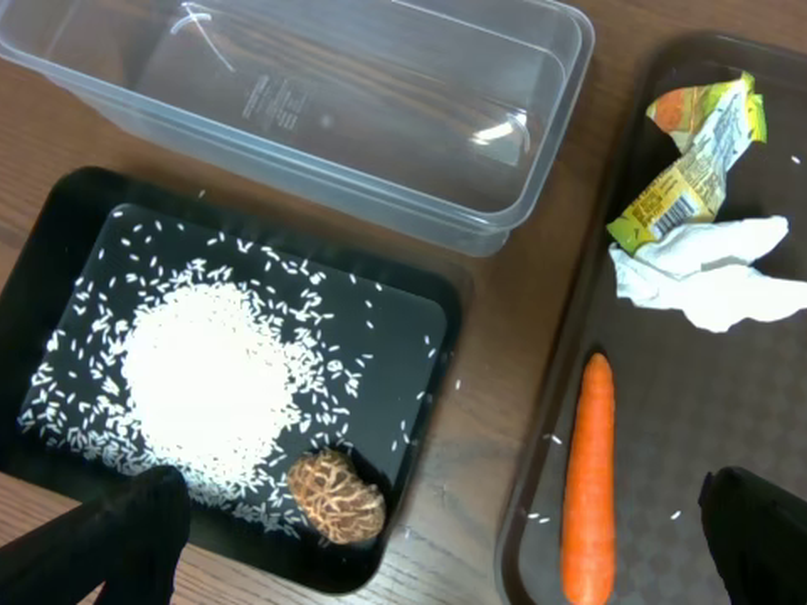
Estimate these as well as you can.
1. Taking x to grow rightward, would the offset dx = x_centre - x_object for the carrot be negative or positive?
negative
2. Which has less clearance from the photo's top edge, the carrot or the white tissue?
the white tissue
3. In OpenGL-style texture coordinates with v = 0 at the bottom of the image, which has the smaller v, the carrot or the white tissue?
the carrot
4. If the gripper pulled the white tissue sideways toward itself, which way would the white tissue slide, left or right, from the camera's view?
left
